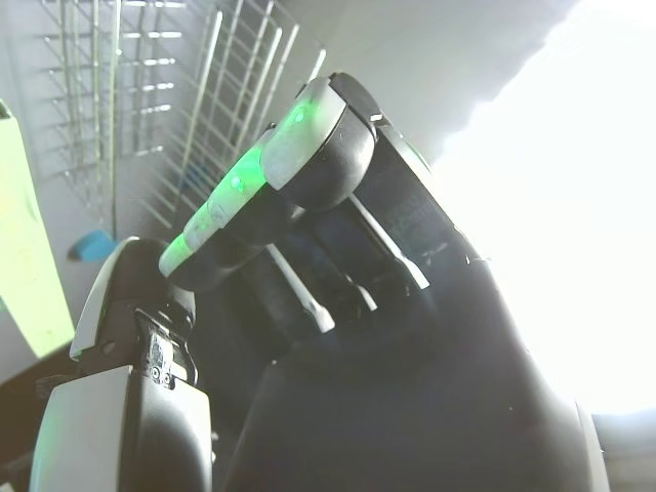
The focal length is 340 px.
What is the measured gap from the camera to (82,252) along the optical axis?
1.680ft

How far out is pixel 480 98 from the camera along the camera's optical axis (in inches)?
14.90

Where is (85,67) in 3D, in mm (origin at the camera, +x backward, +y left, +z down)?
(-298, 240, -176)

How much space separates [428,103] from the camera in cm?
39.8

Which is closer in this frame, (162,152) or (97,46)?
(97,46)

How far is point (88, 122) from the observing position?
345 millimetres

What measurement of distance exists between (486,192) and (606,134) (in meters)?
0.14

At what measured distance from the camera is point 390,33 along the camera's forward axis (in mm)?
371

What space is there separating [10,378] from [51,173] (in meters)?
0.60

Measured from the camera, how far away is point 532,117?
373mm

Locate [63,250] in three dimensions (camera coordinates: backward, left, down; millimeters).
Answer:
(-480, 415, -16)

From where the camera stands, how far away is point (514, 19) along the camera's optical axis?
327 mm

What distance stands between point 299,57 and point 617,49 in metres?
0.34

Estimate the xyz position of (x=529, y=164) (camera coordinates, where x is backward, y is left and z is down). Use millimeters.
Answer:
(-405, -214, -117)

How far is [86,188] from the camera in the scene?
41.3 centimetres

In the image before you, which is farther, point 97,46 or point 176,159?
point 176,159

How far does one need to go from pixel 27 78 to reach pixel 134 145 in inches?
5.40

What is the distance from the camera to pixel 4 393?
0.70 m

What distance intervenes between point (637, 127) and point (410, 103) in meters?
0.24

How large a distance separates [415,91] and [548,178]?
192 millimetres

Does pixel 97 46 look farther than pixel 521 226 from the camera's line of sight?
No
